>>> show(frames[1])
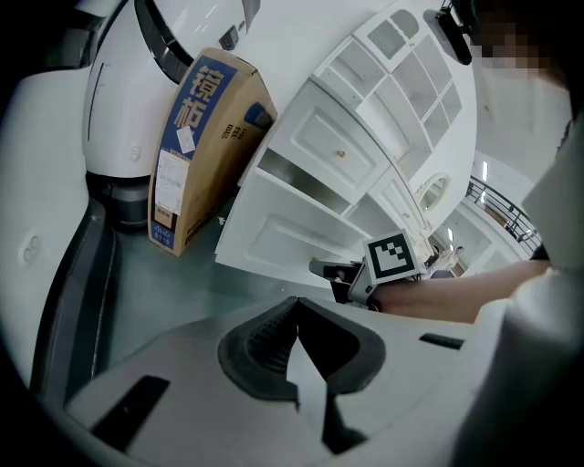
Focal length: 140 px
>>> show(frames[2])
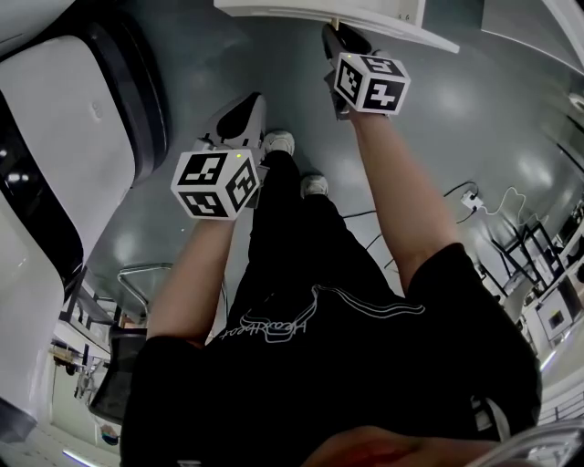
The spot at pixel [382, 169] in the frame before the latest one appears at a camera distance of 42.4 cm.
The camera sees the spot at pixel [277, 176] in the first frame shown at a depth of 41.4 cm.
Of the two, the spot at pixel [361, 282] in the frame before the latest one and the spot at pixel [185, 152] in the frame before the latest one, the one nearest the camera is the spot at pixel [361, 282] in the frame before the latest one.
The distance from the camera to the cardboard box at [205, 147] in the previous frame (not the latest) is 26.2 cm.
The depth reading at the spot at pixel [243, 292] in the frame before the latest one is 56.8 cm.
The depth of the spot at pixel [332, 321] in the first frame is 6.7 cm.
